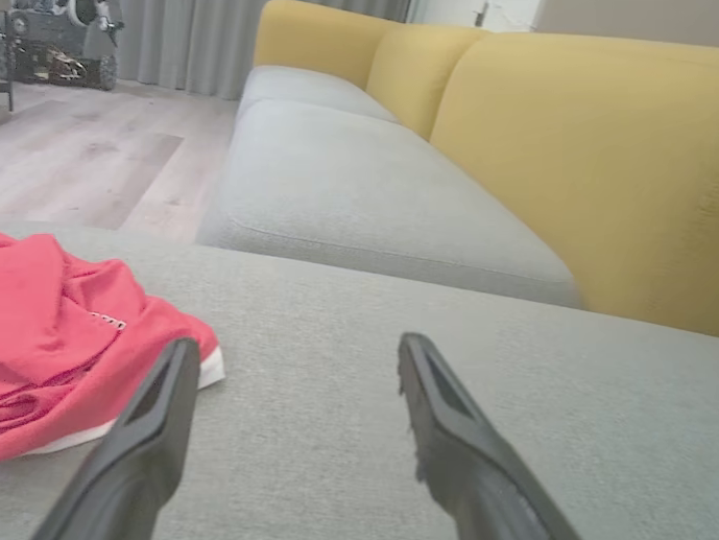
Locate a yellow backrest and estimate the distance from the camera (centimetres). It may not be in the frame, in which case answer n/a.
(672, 170), 73.4cm
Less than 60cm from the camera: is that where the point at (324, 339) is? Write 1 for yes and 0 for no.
1
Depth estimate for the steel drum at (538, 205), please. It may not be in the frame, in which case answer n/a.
n/a
